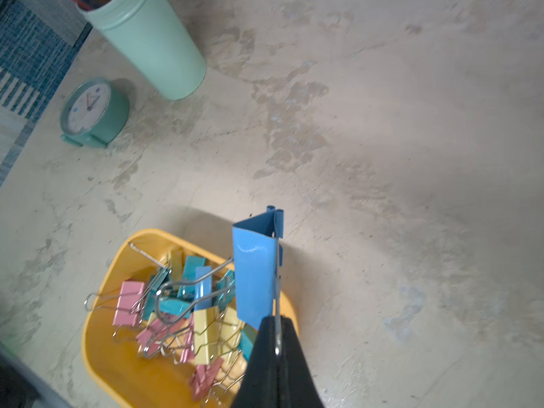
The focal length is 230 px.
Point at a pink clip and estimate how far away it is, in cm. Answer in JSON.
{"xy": [131, 291], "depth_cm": 29.5}
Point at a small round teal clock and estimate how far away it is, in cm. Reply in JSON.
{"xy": [95, 111], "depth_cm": 42.8}
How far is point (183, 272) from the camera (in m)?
0.30
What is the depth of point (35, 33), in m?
0.54
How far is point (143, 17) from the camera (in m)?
0.31
